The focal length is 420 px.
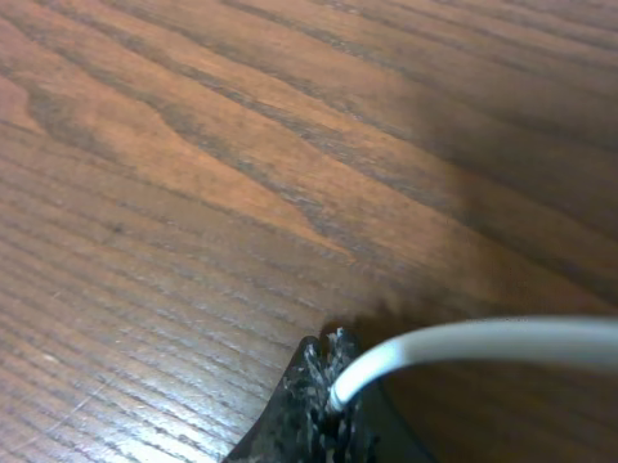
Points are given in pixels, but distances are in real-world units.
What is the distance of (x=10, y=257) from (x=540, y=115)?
0.150 m

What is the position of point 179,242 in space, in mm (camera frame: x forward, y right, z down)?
(112, -34, 3)

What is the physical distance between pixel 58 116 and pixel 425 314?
0.120 metres

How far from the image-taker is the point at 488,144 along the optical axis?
11.2cm

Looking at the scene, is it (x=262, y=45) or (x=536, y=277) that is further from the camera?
(x=262, y=45)

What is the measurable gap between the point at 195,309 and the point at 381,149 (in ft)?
0.213

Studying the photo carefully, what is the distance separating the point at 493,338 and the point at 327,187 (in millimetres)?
56

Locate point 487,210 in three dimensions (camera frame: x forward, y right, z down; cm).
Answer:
(10.7, 4.6, -0.5)

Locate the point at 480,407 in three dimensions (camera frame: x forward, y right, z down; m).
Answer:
(0.094, 0.039, 0.040)

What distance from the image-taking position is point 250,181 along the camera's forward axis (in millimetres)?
115

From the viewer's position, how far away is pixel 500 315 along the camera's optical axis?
0.325 ft

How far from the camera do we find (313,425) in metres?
0.064

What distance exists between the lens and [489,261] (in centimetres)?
10.3

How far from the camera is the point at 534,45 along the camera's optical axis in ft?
0.393

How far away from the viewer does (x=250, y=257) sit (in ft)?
0.357

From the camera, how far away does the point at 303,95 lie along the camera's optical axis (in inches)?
4.78

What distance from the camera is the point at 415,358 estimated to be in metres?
0.097

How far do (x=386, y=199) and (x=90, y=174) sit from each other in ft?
0.275

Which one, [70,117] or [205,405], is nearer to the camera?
[205,405]

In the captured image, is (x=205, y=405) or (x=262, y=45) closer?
(x=205, y=405)

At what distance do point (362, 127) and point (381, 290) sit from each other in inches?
1.80
